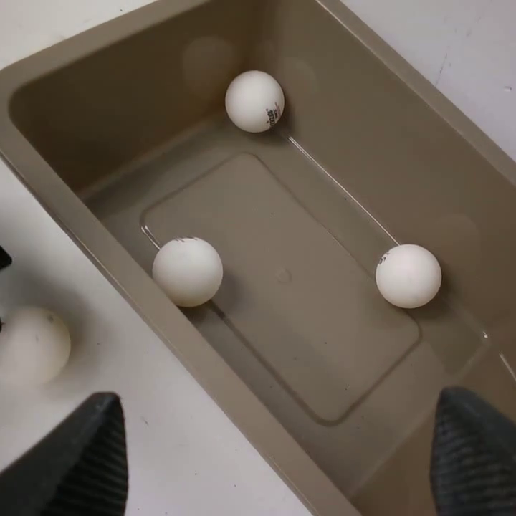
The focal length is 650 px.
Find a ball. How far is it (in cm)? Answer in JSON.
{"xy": [407, 276], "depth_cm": 39.4}
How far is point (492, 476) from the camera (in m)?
0.093
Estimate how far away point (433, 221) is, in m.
0.416
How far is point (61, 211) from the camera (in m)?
0.291
